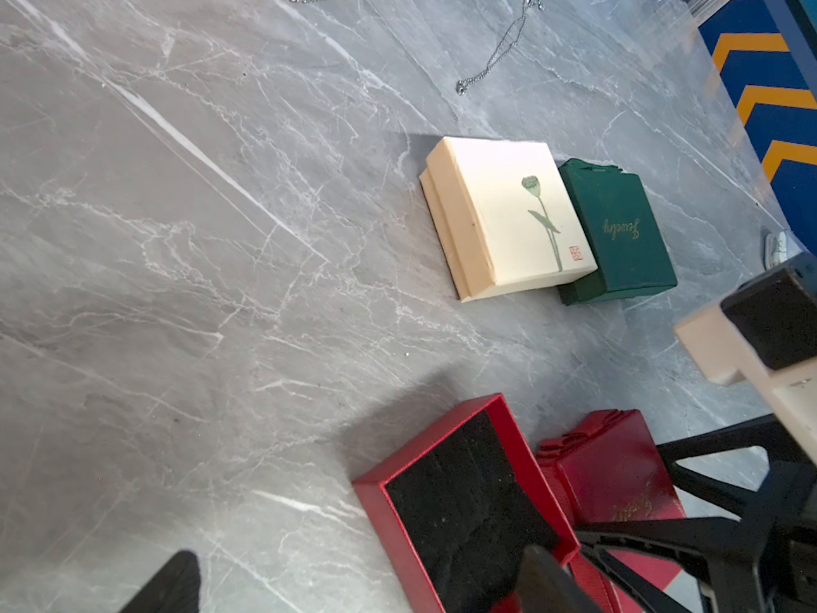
Is the Euclidean distance from the gripper fingertips to the red jewelry box near (x=605, y=473) at most 11 cm?
1) No
2) Yes
1
How must the red jewelry box near (x=605, y=473) translate in the camera frame (left/right, up/down, forward/back) to arrive where the dark green box near (x=610, y=201) is?
1) 3.4 cm left, 16.1 cm down, 5.3 cm forward
2) 3.4 cm right, 16.1 cm down, 5.3 cm forward
3) 3.4 cm right, 16.1 cm up, 5.3 cm forward
4) 3.4 cm left, 16.1 cm up, 5.3 cm forward
3
